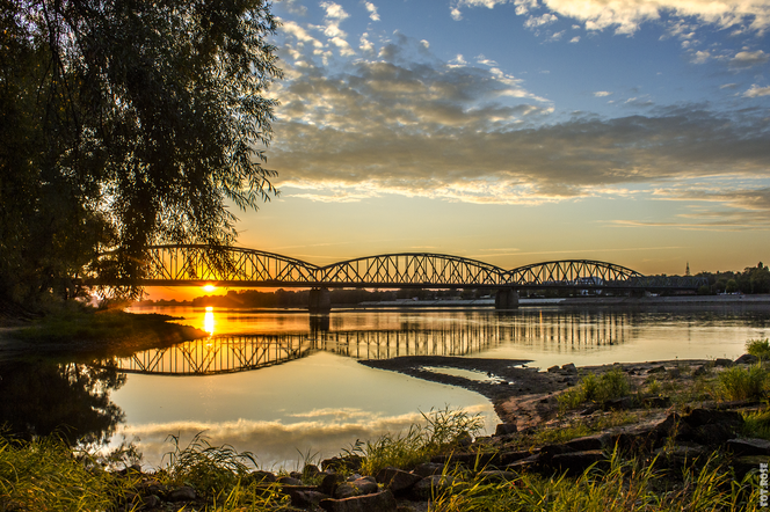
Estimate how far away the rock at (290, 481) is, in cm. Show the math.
Opposite edges: (278, 480), (301, 481)
Actual size ≈ 32.7 cm
Size in the image = √((301 - 278)² + (481 - 480)²) = 23 px
Focal length ≈ 480 px
Depth = focal length × actual size / size in the image = 480 × 32.7 / 23 = 682.4 cm
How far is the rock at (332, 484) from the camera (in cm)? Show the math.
Opposite edges: (336, 473), (324, 494)
Actual size ≈ 28.9 cm
Size in the image = √((336 - 324)² + (494 - 473)²) = 24 px
Depth = focal length × actual size / size in the image = 480 × 28.9 / 24 = 578.0 cm
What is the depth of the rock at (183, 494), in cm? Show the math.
Opposite edges: (167, 494), (195, 492)
Actual size ≈ 34.1 cm
Size in the image = √((195 - 167)² + (494 - 492)²) = 28 px
Depth = focal length × actual size / size in the image = 480 × 34.1 / 28 = 584.6 cm
